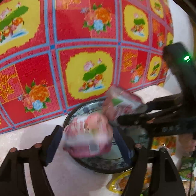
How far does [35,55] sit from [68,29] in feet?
0.237

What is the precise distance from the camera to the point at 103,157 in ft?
0.407

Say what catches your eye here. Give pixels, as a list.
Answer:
- peach pouch (87, 135)

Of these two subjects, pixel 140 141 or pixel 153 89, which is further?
pixel 153 89

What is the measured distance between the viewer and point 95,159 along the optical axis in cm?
11.9

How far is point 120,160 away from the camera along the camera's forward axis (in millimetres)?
119

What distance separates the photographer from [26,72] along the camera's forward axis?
12.1 centimetres

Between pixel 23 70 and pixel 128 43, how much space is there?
239 millimetres

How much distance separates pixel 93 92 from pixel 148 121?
0.153 m

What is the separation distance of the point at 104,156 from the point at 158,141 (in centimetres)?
10.4

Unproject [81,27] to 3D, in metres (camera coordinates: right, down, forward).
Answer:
(-0.025, -0.129, 0.129)

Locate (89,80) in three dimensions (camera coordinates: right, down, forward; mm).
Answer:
(-19, -39, 200)

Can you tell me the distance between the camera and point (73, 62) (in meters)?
0.161

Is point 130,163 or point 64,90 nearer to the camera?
point 130,163

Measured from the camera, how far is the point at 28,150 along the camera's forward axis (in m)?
0.055

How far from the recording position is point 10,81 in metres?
0.107

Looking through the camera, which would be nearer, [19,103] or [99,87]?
[19,103]

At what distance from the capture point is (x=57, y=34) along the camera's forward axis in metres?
0.116
